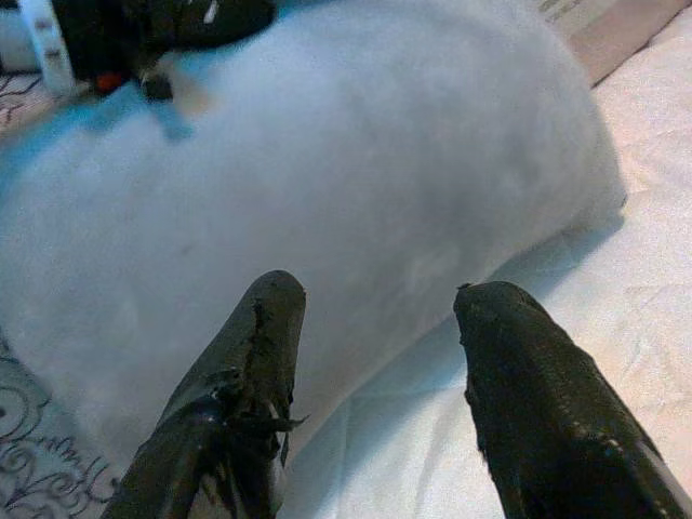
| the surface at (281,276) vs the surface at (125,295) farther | surface at (125,295) |
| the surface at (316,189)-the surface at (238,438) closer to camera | surface at (238,438) |
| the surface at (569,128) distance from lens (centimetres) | 29.5 |
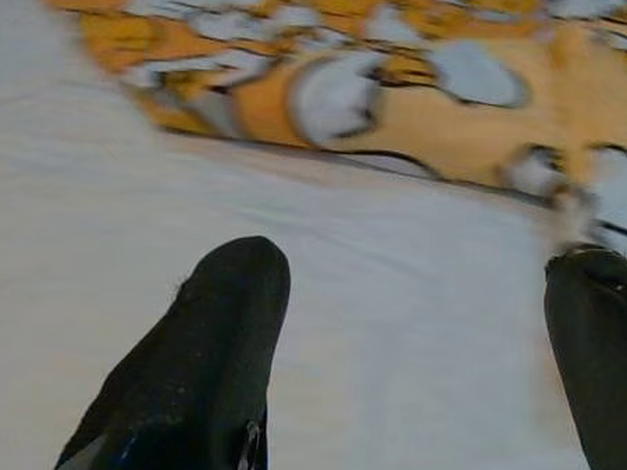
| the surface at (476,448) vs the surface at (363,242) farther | surface at (363,242) |
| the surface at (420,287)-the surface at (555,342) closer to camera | surface at (555,342) |
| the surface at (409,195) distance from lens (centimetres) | 43.7 |
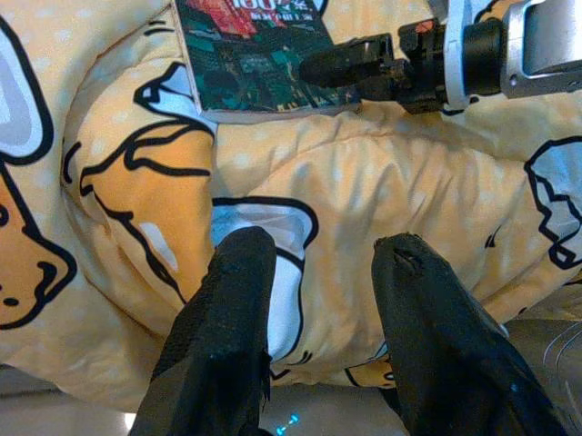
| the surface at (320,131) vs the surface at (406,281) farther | surface at (320,131) |
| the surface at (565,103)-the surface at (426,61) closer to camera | surface at (426,61) |
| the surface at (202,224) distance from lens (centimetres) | 23.3 |
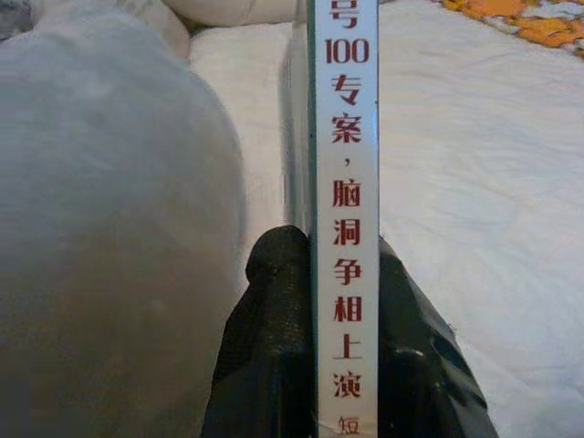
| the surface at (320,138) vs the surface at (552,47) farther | surface at (552,47) |
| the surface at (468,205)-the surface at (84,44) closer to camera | surface at (84,44) |
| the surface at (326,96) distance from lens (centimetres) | 6.2 |
